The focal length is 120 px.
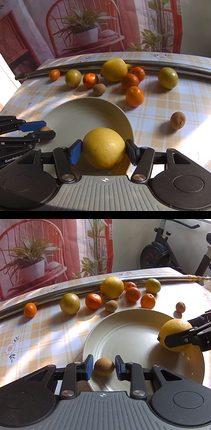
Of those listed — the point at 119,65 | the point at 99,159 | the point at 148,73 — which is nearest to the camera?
the point at 99,159

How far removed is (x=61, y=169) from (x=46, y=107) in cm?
27.8

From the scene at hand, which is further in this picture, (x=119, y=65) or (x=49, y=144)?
(x=119, y=65)

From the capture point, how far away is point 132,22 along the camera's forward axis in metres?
0.604

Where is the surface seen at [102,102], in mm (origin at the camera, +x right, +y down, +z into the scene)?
(-6, -7, 225)

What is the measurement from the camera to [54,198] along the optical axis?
0.038 meters

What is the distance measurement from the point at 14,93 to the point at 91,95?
0.417m

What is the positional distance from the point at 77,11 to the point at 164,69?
0.567m

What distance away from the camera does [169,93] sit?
0.234 m

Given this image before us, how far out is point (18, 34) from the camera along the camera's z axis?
1.501ft

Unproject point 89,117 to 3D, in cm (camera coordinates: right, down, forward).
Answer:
(-3.1, 2.4, 23.3)

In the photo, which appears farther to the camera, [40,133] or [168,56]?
[168,56]

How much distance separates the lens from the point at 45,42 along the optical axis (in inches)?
22.31

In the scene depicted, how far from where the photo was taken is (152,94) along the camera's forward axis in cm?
24.4

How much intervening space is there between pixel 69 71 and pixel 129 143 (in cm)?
25.9

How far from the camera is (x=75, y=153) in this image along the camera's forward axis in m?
0.104

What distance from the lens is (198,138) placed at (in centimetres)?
15.4

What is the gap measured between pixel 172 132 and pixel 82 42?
2.157ft

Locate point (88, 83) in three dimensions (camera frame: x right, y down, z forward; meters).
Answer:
(-0.042, -0.053, 0.290)

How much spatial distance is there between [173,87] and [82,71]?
0.878 ft

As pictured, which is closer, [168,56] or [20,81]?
[168,56]

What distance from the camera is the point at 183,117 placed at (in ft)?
0.537

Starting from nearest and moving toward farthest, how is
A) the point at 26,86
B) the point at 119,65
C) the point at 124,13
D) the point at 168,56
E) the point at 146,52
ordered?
the point at 119,65, the point at 168,56, the point at 146,52, the point at 26,86, the point at 124,13
